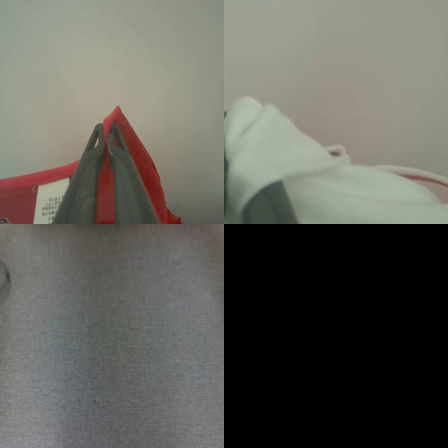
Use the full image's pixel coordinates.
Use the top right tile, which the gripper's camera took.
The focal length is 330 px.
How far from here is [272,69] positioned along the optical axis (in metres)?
0.352

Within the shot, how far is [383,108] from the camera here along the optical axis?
44.8 centimetres

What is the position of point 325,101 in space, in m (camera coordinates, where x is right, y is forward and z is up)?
(-0.013, 0.404, 0.013)

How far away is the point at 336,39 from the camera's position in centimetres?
37.0

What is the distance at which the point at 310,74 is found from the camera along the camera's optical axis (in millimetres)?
376

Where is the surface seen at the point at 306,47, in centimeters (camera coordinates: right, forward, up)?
(-3.1, 35.8, 6.9)

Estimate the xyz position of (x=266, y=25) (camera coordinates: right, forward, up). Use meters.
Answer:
(-0.068, 0.325, 0.088)

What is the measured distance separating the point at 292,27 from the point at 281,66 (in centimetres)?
4.3

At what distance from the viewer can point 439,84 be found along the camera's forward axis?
1.532ft

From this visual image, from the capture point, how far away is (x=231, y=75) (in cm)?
33.2

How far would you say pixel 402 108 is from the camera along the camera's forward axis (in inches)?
18.17

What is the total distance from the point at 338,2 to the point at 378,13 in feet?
0.163

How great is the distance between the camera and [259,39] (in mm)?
329

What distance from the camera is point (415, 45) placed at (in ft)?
1.382
